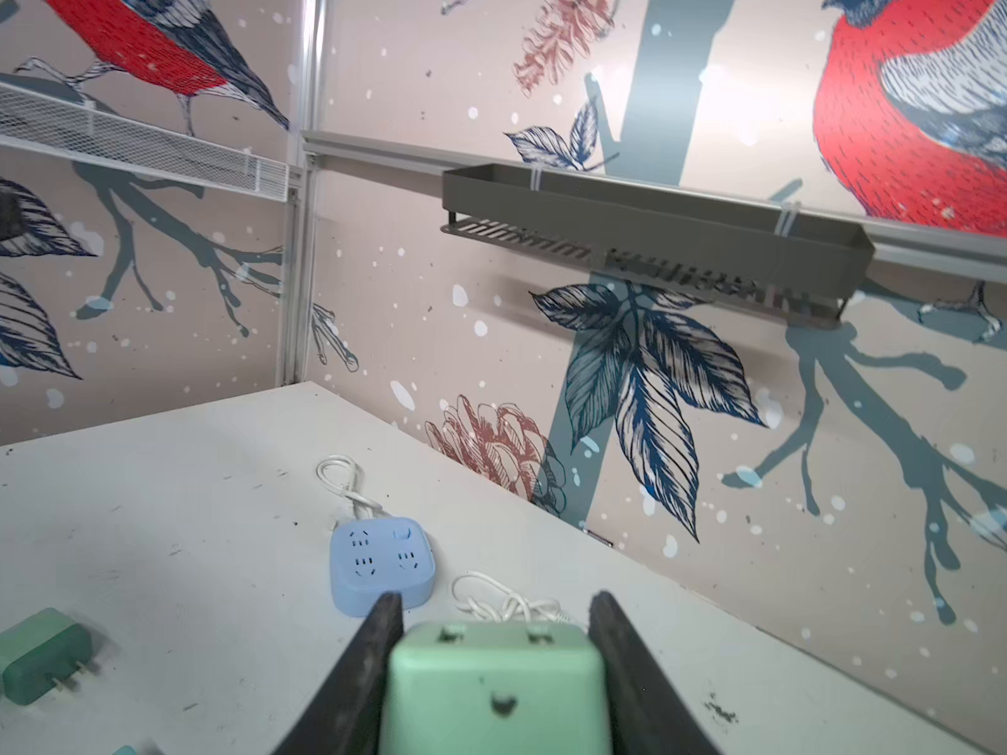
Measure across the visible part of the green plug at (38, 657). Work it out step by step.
Actual span ~ 4.9 cm
Opposite edges: (20, 623), (54, 685)
Span in pixels = sqrt((54 - 20)**2 + (685 - 623)**2) = 71 px
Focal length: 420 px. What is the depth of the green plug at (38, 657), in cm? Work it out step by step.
Depth = focal length * actual span / span in pixels = 420 * 4.9 / 71 = 29.0 cm
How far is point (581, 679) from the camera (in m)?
0.07
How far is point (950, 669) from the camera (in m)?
0.44
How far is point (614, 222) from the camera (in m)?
0.38
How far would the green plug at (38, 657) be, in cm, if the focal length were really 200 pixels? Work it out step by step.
Depth = focal length * actual span / span in pixels = 200 * 4.9 / 71 = 13.8 cm
